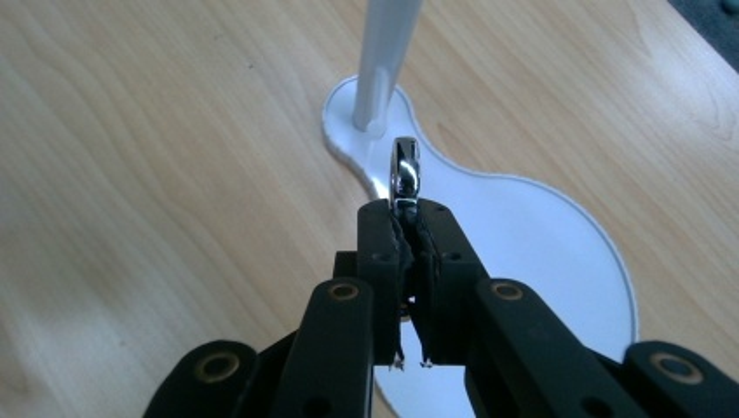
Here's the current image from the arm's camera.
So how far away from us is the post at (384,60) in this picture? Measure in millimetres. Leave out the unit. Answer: 165
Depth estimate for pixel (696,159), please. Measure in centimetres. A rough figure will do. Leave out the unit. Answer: 27
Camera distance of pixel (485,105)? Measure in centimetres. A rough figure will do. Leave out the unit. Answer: 26
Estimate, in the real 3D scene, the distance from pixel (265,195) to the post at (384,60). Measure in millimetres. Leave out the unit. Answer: 119
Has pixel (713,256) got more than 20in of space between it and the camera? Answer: nope
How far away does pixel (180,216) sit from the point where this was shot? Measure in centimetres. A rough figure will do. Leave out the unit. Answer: 23
